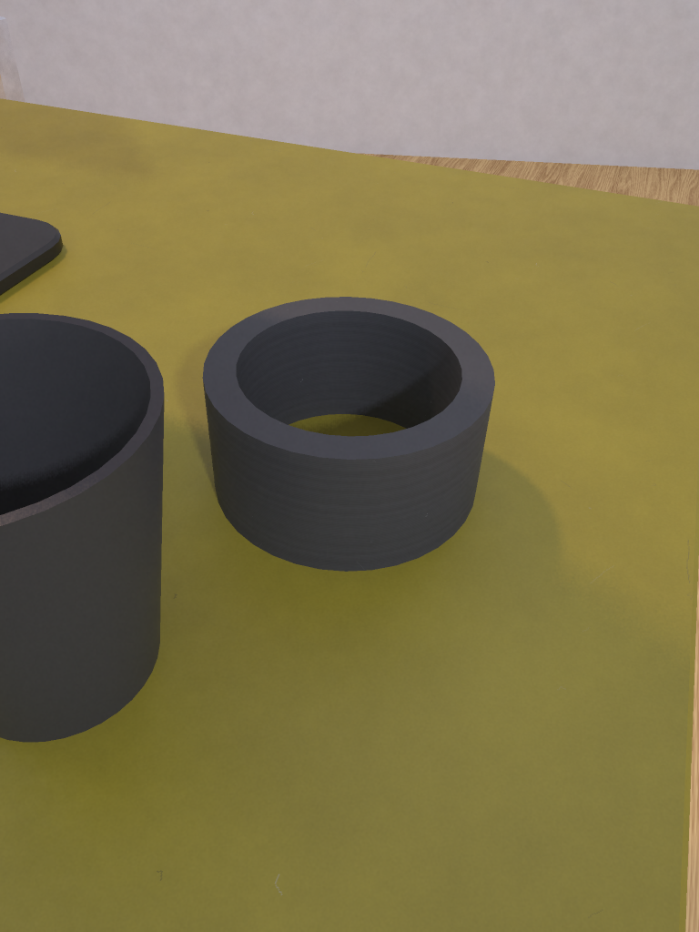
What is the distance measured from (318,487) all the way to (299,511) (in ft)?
0.04

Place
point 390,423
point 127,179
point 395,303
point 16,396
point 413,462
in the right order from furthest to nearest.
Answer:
point 127,179 → point 390,423 → point 395,303 → point 413,462 → point 16,396

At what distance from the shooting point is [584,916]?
7.03 inches

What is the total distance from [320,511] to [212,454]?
51 millimetres

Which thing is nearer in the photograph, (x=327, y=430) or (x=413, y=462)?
(x=413, y=462)

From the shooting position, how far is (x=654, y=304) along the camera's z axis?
1.320 ft

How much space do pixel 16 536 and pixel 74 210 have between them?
0.38 m

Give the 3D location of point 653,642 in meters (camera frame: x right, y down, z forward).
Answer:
(0.093, 0.054, 0.238)

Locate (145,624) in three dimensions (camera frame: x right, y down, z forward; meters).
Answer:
(-0.054, 0.042, 0.205)

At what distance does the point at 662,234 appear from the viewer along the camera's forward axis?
1.541 feet

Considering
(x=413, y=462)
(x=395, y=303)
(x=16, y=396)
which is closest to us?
(x=16, y=396)

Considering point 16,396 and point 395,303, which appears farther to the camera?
point 395,303

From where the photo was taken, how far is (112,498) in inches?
6.31

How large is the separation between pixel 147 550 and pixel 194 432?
0.13 m

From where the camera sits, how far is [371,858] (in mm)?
187

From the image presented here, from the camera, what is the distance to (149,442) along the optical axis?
0.17 meters

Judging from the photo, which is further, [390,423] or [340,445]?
[390,423]

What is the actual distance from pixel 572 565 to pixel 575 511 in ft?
0.09

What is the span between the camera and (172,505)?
278 mm

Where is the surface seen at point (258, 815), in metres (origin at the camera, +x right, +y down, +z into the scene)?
(-0.023, 0.087, 0.194)

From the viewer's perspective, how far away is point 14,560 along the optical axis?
0.15 metres

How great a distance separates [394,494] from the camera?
237 millimetres
